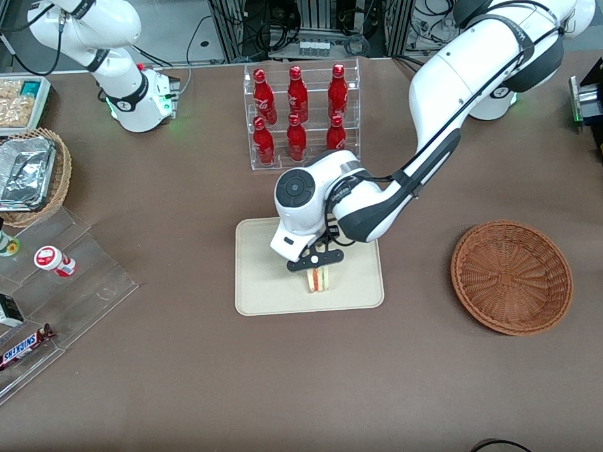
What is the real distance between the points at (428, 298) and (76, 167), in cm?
107.7
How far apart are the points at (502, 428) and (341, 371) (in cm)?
37.8
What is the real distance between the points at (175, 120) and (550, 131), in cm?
112.6
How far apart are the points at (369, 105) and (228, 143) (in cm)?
44.2
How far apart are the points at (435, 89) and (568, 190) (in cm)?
72.5
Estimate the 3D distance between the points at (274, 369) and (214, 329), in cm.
18.2
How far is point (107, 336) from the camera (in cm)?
107.0
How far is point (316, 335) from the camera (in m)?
1.05
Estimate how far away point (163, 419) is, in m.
0.99
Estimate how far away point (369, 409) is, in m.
0.98
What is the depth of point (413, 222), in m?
1.15
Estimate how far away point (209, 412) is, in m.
0.99
